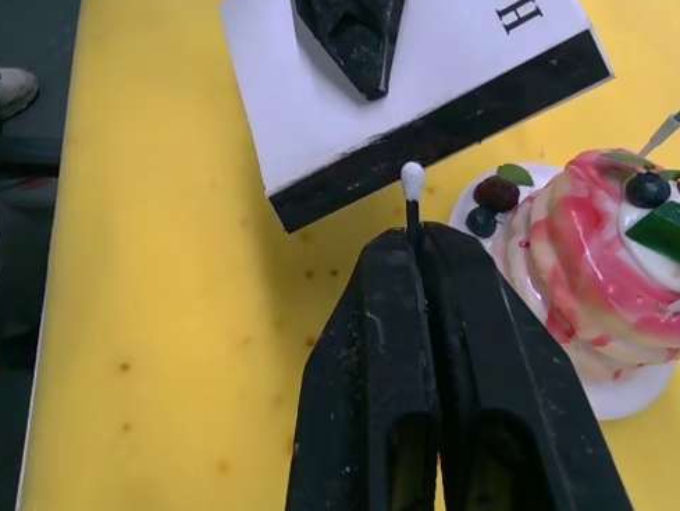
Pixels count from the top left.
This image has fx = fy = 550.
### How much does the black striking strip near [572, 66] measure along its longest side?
8.2 centimetres

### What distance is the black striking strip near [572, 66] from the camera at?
11.6 centimetres

